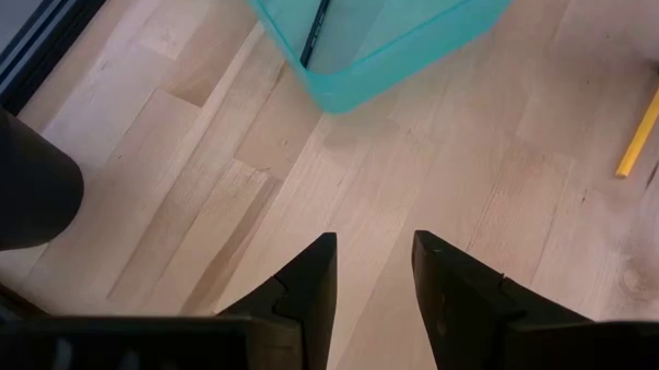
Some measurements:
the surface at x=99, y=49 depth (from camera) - 32.2 cm.
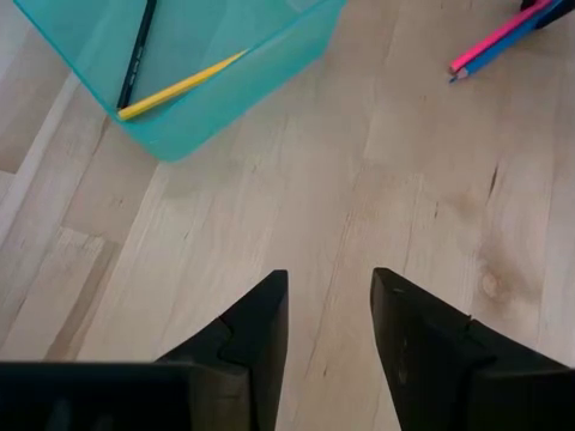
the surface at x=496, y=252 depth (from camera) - 27.4 cm.
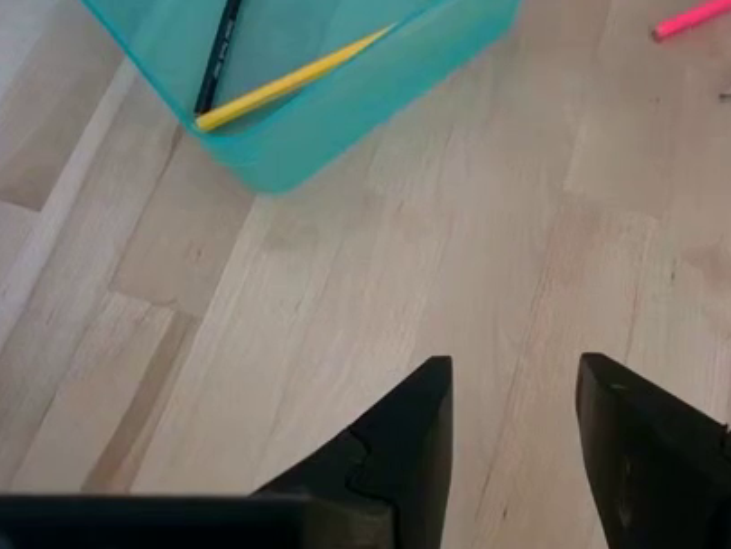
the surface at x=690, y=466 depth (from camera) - 5.9 cm.
